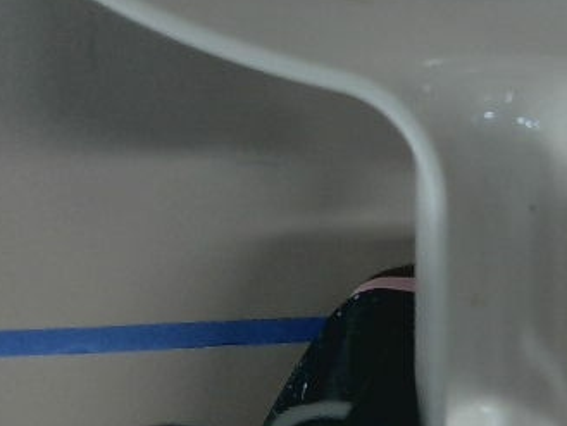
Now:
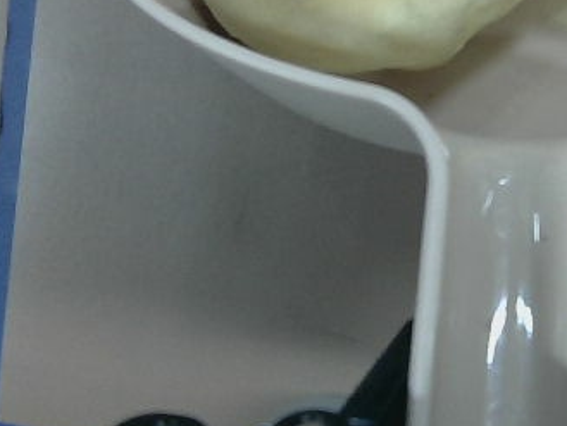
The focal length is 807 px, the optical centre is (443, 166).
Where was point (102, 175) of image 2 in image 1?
out of view
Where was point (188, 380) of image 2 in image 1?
[89, 245]
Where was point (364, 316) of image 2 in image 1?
[284, 135]
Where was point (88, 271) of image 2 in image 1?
out of view
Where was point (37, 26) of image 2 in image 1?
out of view
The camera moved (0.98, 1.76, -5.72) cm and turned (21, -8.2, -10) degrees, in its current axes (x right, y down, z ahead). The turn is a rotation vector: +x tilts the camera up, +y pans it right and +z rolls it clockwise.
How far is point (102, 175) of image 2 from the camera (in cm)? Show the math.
Same point in image 1: out of view, so can't triangulate
Estimated depth ~ 28.1 cm
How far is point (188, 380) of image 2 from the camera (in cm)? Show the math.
Same point in image 1: (89, 245)
Lens distortion: small
Corrected for the turn = (89, 245) rotated by (-21, 8.2, 10) degrees = (159, 496)
Parallax in y = 496 - 380 = 116 px
Pixels from centre = 496 - 166 = 330 px
Depth = (focal length * move down - pixels from centre * move ahead) / parallax = (807 * 1.76 - 330 * (-5.72)) / 116 = (1420.32 - (-1887.6)) / 116 = 3307.92 / 116 = 28.5 cm
